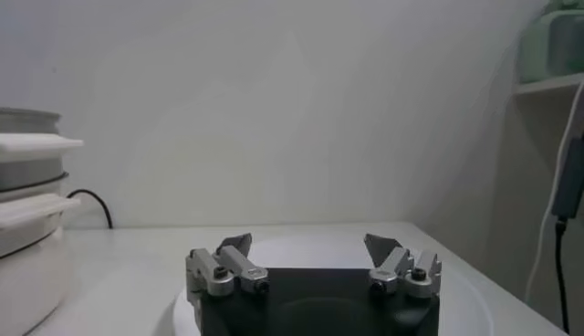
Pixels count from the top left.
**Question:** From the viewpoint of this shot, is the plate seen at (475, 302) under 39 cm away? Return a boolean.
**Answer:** true

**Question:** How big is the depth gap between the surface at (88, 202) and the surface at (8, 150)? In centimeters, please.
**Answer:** 39.1 cm

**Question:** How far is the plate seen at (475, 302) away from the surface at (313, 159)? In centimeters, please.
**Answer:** 40.0 cm

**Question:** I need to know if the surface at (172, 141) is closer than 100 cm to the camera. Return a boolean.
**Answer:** true

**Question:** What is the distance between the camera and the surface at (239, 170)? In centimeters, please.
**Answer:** 63.5 cm

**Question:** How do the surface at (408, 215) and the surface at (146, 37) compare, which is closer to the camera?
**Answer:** the surface at (146, 37)

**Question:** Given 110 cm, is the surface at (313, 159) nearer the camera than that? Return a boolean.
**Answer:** true

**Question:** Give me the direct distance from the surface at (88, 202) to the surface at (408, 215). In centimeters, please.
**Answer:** 69.6 cm

